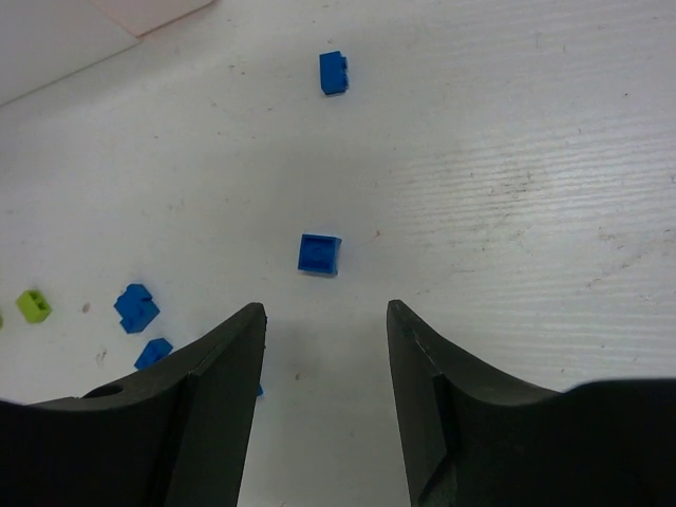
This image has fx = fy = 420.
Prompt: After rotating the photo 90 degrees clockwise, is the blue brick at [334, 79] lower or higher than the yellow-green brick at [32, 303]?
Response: lower

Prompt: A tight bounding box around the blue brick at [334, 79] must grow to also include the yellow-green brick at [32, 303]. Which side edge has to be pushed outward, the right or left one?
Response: left

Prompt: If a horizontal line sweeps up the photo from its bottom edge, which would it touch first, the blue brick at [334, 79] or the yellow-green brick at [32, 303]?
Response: the yellow-green brick

